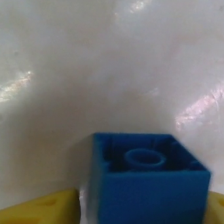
Say the depth of the pale counter at pixel (127, 48). Give it in m.
Answer: Around 0.089 m.
Kindly provide the distance between the pale counter at pixel (127, 48) and pixel (199, 52). Give it in m.
Answer: approx 0.028 m
Find the depth of pixel (178, 62). Give it in m.
Answer: Around 0.094 m.
Camera distance of pixel (199, 52) (m)?
Answer: Pixel (199, 52) sits about 0.094 m away.
For this image, determine the depth of pixel (141, 219). Give it in m.
Answer: That's 0.075 m.
How far off is pixel (125, 190) from whoever took this picture (m)?
Answer: It's roughly 0.072 m from the lens.
